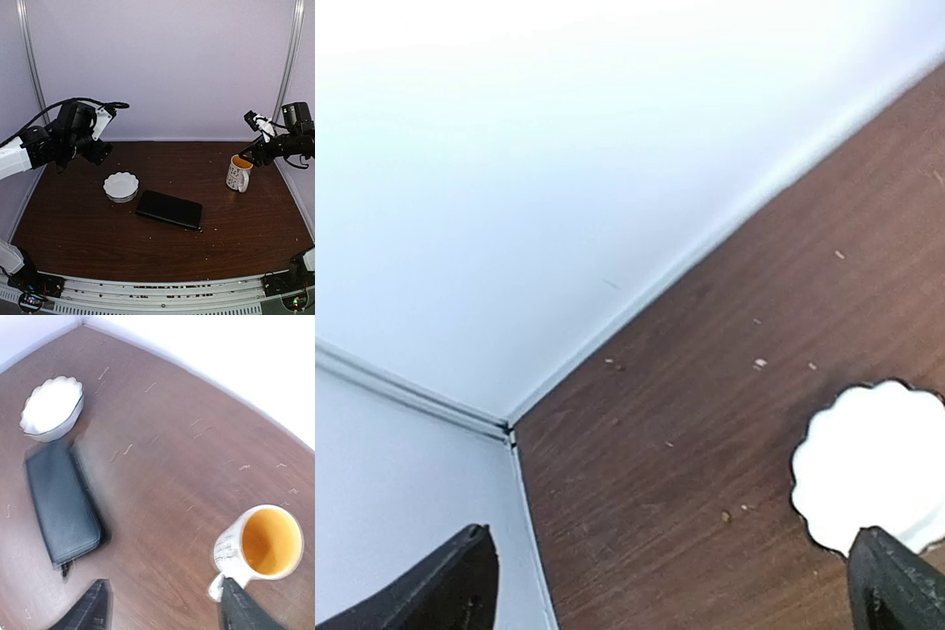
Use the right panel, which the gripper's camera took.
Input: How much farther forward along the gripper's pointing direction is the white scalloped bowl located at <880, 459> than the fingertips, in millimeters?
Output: 162 millimeters in the pointing direction.
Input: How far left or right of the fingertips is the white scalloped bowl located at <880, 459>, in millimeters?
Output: I'd say 153 millimeters to the right.
